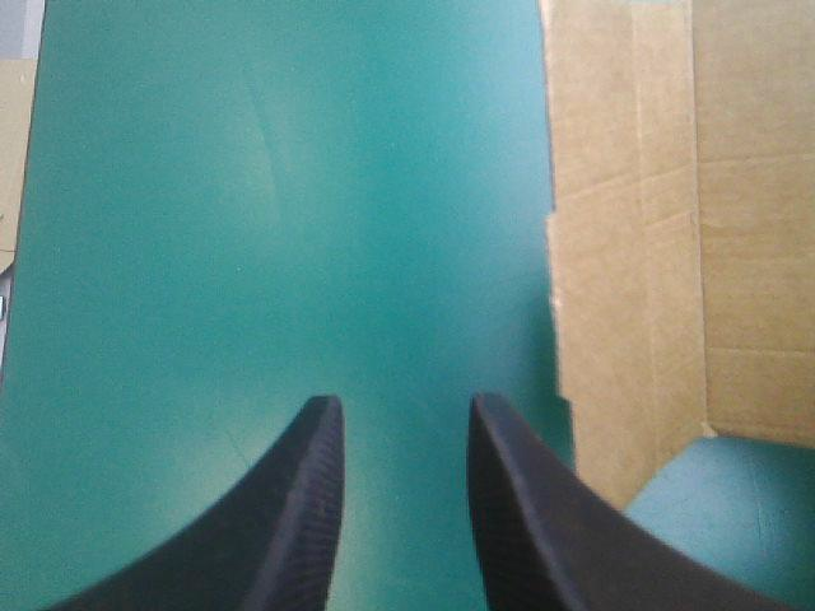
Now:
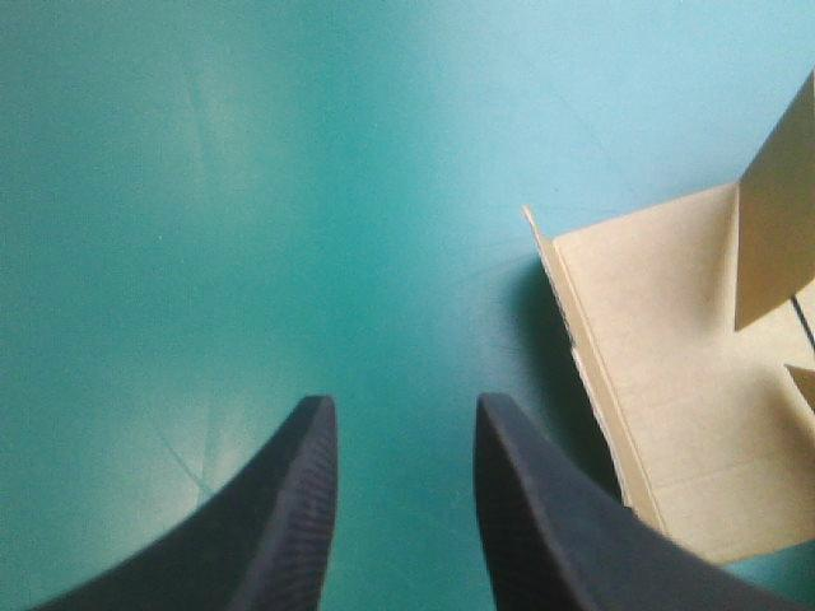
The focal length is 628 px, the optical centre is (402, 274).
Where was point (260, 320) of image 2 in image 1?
[331, 350]
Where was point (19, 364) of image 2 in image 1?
[113, 393]
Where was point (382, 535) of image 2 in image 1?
[452, 559]
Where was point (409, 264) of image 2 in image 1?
[471, 295]
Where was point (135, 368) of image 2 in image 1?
[217, 396]
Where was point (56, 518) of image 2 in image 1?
[146, 538]
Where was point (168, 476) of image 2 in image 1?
hidden
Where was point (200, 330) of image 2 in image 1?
[275, 360]
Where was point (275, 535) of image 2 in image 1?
on the gripper
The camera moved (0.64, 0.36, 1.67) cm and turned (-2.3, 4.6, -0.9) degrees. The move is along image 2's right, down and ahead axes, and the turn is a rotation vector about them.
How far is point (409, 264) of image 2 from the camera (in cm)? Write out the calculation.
Match in image 1: (471, 295)
Lens distortion: small
With the camera's turn undone = (471, 295) rotated by (2.3, -4.6, 0.9) degrees = (420, 270)
Shift in x = 420 - 409 = 11 px
Pixels from centre = 420 - 402 = 18 px
Depth = (focal length * move right - pixels from centre * move ahead) / shift = (628 * 0.64 - 18 * 1.67) / 11 = (401.92 - 30.06) / 11 = 371.86 / 11 = 33.8 cm
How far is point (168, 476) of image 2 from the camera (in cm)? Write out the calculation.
Match in image 1: hidden, so can't triangulate
Depth by eye ~ 32.9 cm
